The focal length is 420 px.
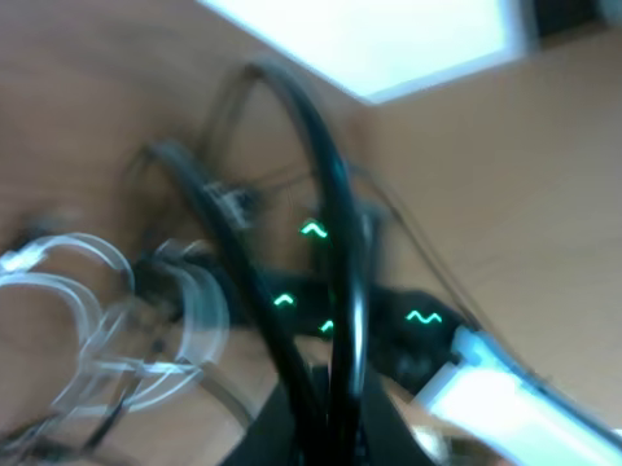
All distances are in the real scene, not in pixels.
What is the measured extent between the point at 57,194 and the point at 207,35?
31.2 centimetres

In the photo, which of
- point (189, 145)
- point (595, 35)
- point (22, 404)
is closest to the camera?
point (22, 404)

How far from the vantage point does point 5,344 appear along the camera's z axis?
1.053ft

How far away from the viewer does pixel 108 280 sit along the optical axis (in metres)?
0.40

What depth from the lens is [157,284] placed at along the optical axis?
382 mm

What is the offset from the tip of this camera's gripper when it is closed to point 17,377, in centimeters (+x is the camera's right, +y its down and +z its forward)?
(-22.4, 7.5, 22.9)

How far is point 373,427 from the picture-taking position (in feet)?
0.21

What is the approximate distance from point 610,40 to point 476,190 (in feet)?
1.27

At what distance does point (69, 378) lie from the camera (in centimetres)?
35.5

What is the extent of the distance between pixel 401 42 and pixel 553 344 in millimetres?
697

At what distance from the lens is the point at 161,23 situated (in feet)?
1.64

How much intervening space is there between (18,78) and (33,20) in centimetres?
5.9

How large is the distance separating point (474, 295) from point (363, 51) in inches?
22.82

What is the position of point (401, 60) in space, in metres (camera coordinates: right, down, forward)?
(0.185, -0.354, 0.851)

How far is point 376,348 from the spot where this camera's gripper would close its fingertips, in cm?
21.8

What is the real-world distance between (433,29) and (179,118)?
0.51 metres

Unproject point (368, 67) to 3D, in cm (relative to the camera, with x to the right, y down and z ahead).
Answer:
(11.9, -33.9, 85.9)

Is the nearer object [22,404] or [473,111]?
[22,404]

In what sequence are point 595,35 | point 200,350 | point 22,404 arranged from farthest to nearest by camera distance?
1. point 595,35
2. point 200,350
3. point 22,404

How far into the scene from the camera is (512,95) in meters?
0.89

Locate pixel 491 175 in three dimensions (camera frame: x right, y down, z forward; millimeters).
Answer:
(402, -128, 916)

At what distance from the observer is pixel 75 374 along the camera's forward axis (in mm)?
359

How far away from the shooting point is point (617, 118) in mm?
803

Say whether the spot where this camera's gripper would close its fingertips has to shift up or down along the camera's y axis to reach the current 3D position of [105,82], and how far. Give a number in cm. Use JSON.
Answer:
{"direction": "up", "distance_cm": 18.4}

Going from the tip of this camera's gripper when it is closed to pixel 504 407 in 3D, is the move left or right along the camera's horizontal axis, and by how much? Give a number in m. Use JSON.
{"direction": "right", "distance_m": 0.135}

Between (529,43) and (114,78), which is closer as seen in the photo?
(114,78)

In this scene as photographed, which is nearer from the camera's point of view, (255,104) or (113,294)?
(113,294)
